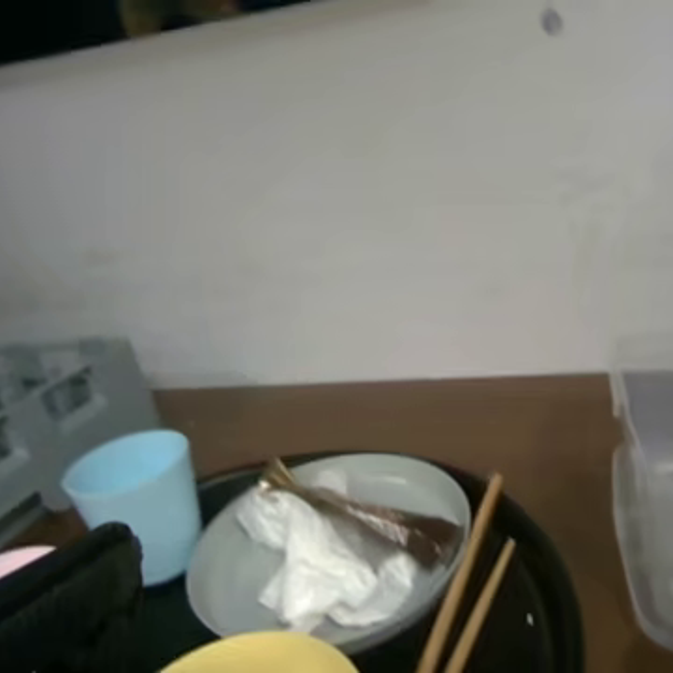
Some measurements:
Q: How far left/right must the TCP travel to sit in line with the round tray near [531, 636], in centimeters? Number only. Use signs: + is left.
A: -5.7
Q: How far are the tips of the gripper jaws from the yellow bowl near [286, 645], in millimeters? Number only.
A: 235
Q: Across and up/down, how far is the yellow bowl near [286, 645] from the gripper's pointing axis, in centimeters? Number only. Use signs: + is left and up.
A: 6.7, -18.5
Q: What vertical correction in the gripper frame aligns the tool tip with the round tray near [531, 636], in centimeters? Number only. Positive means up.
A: -21.4
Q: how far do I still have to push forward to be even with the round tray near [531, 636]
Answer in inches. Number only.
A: 6.3
